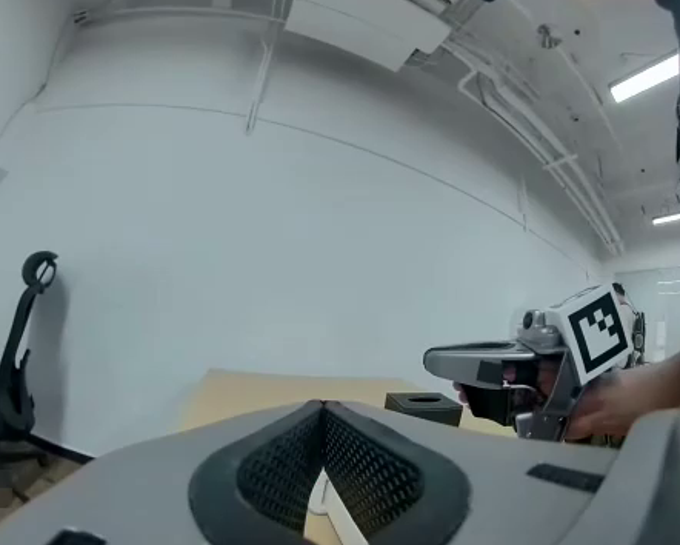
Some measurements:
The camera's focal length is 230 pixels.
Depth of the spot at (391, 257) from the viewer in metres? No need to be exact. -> Looks like 1.4 m.
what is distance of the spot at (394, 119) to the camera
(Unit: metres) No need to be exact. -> Its depth is about 1.6 m.
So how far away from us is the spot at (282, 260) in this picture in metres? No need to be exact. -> 1.1 m or so.
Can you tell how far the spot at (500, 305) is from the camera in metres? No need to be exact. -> Roughly 1.8 m.
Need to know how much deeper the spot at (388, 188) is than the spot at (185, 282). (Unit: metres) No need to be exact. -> By about 0.5 m.
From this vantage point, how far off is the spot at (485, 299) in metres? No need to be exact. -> About 1.7 m from the camera.
